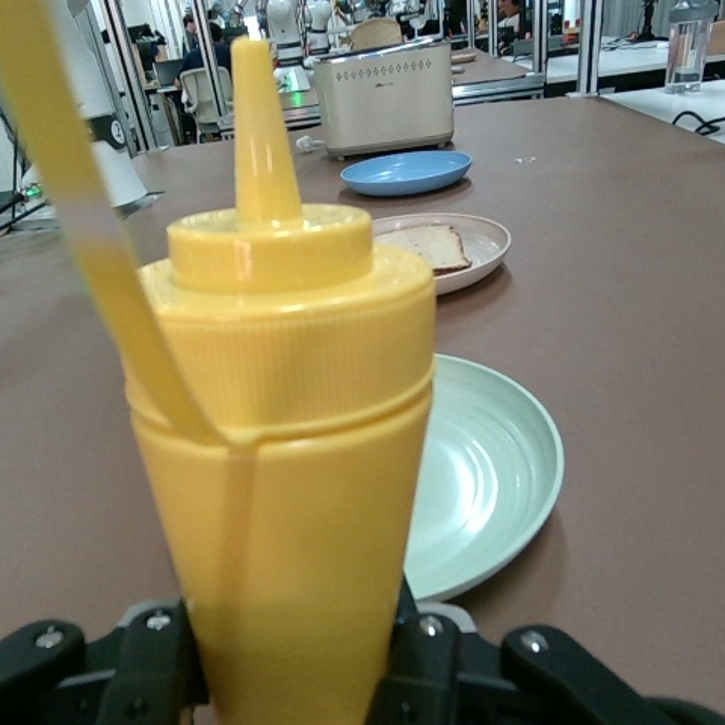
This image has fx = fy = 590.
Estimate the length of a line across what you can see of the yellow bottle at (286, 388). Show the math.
Real span ~ 3.5 cm
Edge pixels: (183, 375), (427, 408)
Span in pixels = sqrt((427 - 183)**2 + (408 - 375)**2) = 246 px
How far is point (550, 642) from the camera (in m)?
0.108
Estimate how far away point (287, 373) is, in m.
0.073
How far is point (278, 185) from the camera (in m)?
0.082
